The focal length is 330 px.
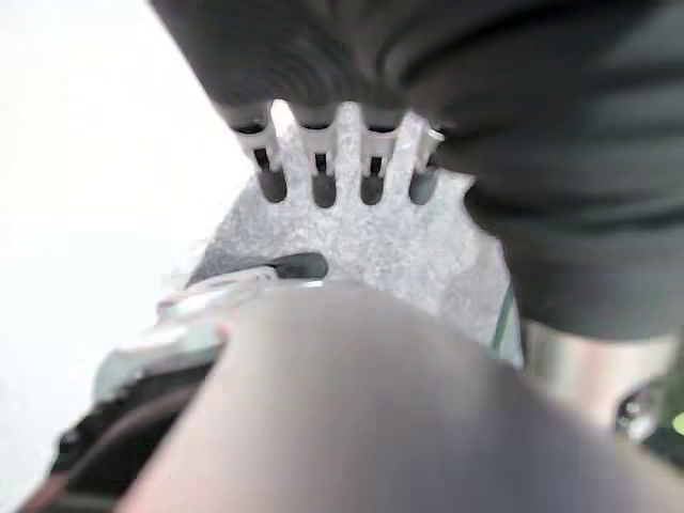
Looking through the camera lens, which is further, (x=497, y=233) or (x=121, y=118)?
(x=121, y=118)

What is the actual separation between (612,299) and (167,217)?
62.5cm

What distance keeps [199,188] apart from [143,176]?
0.278 ft

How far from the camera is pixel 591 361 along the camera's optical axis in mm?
73

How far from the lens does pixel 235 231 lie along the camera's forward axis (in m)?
0.594

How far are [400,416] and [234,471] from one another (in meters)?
0.036

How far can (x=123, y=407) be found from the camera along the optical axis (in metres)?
0.114

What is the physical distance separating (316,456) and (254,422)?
0.057 feet

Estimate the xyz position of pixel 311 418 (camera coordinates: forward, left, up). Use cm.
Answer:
(7.6, 0.8, -3.2)

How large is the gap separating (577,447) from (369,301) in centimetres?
8.1

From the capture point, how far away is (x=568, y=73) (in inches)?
1.66

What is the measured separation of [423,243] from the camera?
59.1 cm

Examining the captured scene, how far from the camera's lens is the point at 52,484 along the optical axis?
0.205 feet

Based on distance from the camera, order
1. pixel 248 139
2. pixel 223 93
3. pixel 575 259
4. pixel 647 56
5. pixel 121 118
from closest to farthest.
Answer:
pixel 647 56
pixel 575 259
pixel 223 93
pixel 248 139
pixel 121 118

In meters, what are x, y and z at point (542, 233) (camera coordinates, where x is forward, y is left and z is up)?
(0.064, -0.037, 0.008)

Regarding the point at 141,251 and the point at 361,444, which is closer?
the point at 361,444

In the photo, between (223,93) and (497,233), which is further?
(223,93)

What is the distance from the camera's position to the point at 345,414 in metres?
0.077

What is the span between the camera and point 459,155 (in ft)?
0.216

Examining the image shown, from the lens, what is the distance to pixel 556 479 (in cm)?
6.4

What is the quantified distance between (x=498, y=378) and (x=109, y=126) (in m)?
0.675

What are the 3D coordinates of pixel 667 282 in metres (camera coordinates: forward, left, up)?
(0.066, -0.064, -0.001)

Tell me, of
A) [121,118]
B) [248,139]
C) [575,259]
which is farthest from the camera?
[121,118]
